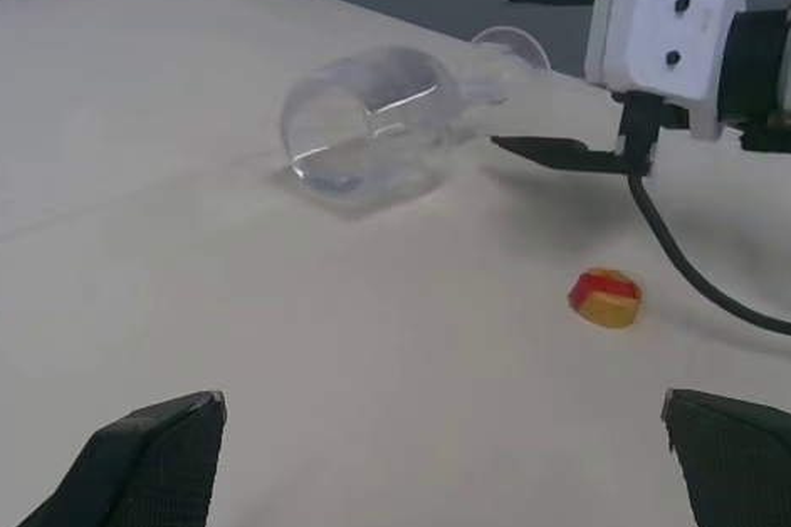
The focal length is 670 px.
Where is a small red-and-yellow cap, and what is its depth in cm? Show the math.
Pixel: (605, 296)
Endpoints: (576, 283), (636, 313)
Span in the image = sqrt((636 - 576)^2 + (313 - 283)^2) = 67 px
Physical span: about 2.9 cm
Depth = focal length * physical span / span in the image = 670 * 2.9 / 67 = 29.0 cm
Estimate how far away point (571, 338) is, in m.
0.281
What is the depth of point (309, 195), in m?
0.343
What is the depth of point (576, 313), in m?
0.295
